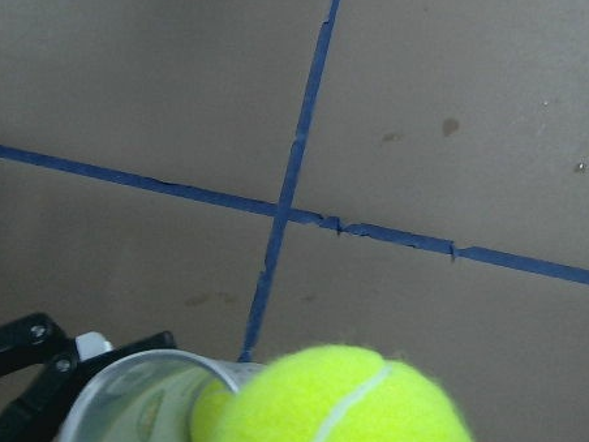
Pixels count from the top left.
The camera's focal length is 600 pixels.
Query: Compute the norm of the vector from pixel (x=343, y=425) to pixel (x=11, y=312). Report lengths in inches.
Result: 15.7
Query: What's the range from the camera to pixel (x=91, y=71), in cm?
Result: 50.0
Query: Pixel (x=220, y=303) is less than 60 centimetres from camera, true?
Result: Yes.
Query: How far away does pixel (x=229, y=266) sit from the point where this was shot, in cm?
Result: 44.5
